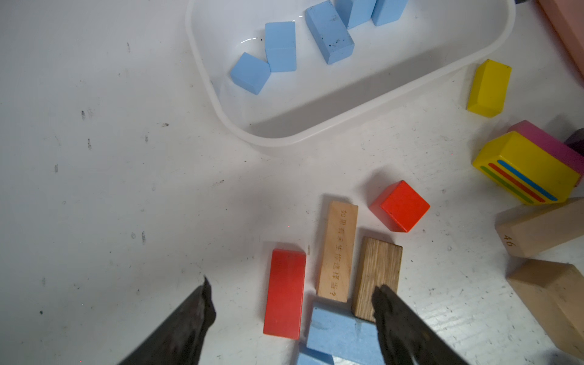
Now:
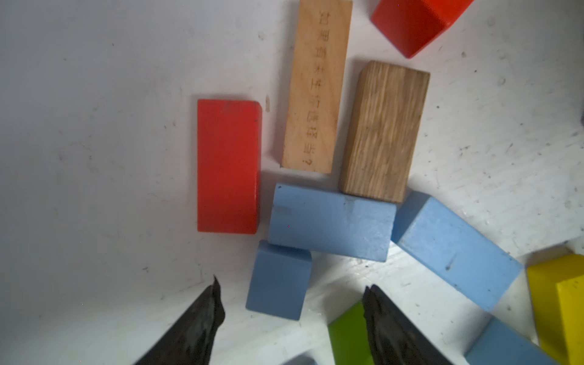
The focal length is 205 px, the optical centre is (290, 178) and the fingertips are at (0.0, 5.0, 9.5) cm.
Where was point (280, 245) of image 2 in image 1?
[314, 349]
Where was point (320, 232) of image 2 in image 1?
[340, 343]
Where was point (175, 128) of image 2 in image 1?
[253, 259]
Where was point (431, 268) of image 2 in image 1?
out of view
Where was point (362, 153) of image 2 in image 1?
[365, 291]
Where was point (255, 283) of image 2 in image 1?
out of view
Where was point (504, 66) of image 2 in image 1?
[449, 239]
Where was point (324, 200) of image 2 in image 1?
[342, 321]
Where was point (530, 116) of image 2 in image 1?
[471, 271]
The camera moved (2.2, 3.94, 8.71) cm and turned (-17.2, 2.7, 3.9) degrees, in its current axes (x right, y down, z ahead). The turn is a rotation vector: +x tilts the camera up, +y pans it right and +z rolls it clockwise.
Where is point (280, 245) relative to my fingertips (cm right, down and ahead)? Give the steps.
In image 1: (314, 349)
Lens distortion: small
Without the rotation = (314, 349) rotated by (17.2, -2.7, -3.9) degrees = (309, 262)
Disparity in x = 309 - 280 = 29 px
Pixels from centre = 309 - 290 = 19 px
Depth = (focal length * move right - pixels from centre * move ahead) / disparity = (205 * 2.2 - 19 * 8.71) / 29 = (451 - 165.49) / 29 = 285.51 / 29 = 9.8 cm
Right of the camera ~ -0.5 cm
Down from the camera ~ 3.0 cm
From the fingertips = (right, down, depth) - fingertips = (-0.5, 3.0, 9.8) - (0.0, 5.0, 9.5) = (-0.5, -2.0, 0.3) cm
Between the fingers? maybe
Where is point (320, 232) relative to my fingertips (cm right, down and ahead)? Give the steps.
In image 1: (340, 343)
Lens distortion: small, but non-square pixels can throw off triangulation
Depth by eye ~ 10.3 cm
Right of the camera ~ 1.5 cm
Down from the camera ~ 2.5 cm
From the fingertips = (right, down, depth) - fingertips = (1.5, 2.5, 10.3) - (0.0, 5.0, 9.5) = (1.5, -2.5, 0.8) cm
Between the fingers? no
